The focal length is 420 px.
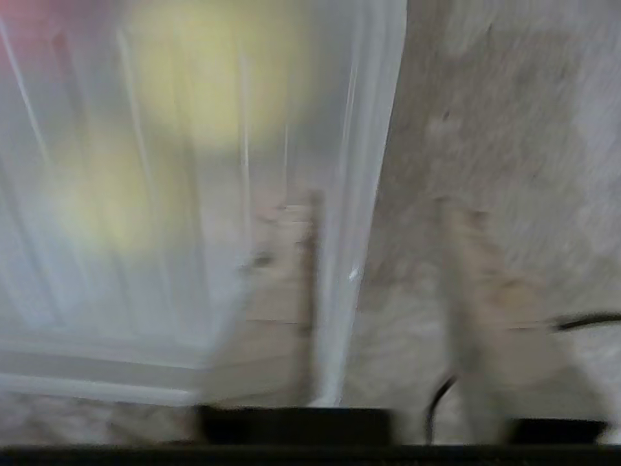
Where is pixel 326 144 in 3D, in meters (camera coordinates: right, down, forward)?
(0.008, -0.043, 0.201)

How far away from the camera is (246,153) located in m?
0.208

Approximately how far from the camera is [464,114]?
0.191 meters

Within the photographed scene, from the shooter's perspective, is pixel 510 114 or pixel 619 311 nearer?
pixel 510 114

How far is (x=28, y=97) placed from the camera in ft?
0.665

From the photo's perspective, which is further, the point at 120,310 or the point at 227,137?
the point at 120,310

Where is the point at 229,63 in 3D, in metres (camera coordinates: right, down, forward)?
(-0.035, -0.074, 0.182)

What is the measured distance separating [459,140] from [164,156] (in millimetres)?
148

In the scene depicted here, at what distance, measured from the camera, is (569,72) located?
17.4 cm

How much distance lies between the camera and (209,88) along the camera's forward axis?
0.191 metres

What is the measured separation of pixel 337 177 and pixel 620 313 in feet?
0.719

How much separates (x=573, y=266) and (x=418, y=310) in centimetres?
10.1

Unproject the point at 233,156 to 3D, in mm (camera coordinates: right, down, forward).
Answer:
(-38, -38, 210)

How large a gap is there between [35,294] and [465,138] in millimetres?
291

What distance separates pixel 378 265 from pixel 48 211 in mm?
193

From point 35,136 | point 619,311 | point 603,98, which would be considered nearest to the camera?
point 603,98

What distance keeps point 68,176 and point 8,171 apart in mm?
32

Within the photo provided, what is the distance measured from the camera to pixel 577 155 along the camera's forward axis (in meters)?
0.197

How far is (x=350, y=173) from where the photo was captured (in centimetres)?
20.9

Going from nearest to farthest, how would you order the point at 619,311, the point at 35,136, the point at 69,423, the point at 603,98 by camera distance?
the point at 603,98 → the point at 35,136 → the point at 619,311 → the point at 69,423

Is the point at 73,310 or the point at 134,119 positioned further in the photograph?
the point at 73,310

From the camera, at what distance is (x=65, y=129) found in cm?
21.0

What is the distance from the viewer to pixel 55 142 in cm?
21.5
